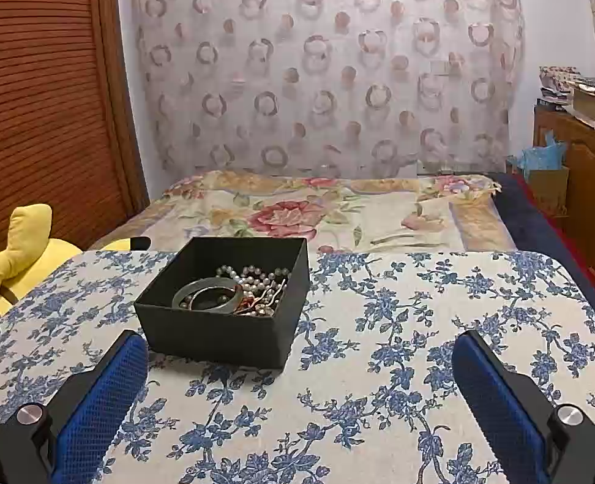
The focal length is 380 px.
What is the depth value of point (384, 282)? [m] 0.390 m
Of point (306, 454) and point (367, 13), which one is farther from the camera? Point (367, 13)
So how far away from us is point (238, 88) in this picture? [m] 2.066 m
